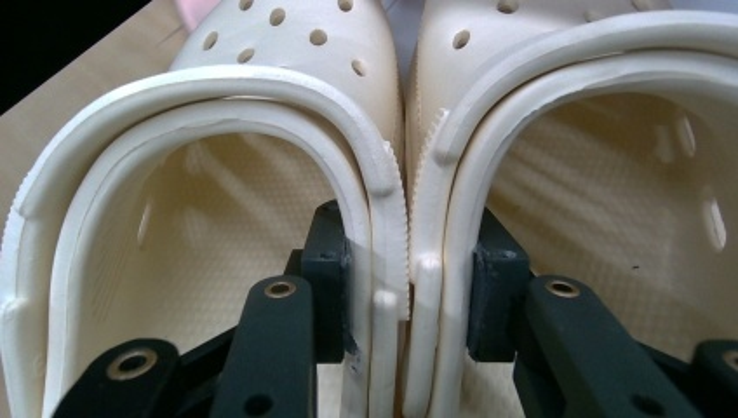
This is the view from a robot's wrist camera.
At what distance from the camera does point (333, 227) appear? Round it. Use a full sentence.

In camera coordinates, point (333, 227) has a depth of 4 inches.

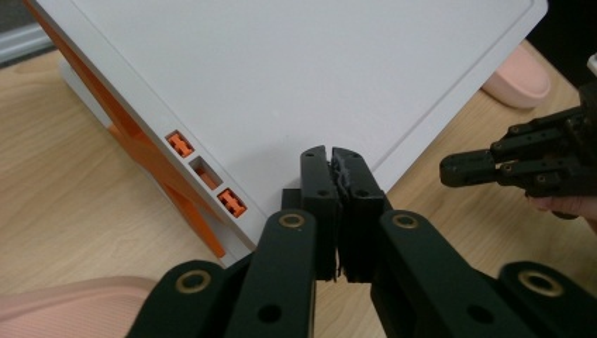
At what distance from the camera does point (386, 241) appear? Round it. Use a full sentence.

In camera coordinates, point (386, 241) has a depth of 3 inches.

